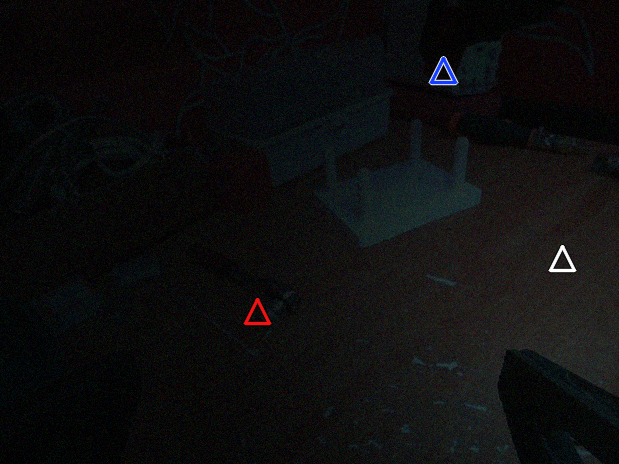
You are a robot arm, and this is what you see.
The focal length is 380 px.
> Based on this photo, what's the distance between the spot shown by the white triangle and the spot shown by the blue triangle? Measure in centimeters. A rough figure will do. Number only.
20
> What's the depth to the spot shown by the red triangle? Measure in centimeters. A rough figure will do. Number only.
33
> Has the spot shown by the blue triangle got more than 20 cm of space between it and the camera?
Yep.
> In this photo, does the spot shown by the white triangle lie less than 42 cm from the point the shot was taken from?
Yep.
